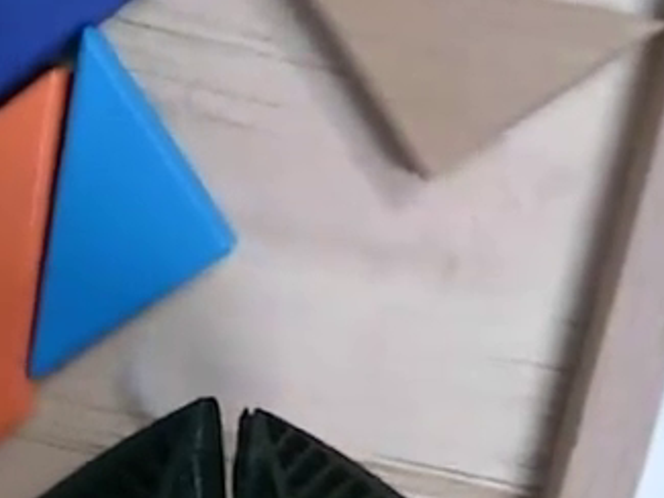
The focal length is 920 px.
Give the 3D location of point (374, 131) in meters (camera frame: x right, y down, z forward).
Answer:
(0.006, -0.016, 0.130)

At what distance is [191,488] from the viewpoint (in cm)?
11.4

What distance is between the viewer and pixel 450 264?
133 millimetres

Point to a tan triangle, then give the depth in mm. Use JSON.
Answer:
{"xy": [454, 41], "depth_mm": 127}

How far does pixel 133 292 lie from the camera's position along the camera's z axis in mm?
128

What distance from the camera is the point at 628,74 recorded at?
0.130 m

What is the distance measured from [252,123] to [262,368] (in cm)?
3.5

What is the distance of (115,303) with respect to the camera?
0.421 ft

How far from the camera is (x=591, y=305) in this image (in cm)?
13.4

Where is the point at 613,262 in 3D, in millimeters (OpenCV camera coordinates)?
(39, 2, 133)

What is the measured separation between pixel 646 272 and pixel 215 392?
0.208ft

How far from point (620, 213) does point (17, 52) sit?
8.6cm

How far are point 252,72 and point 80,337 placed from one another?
0.147ft

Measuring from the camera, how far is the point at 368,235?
0.132 m

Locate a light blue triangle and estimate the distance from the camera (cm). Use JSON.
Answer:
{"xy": [117, 217], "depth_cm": 12.7}

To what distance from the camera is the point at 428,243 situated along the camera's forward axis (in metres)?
0.132
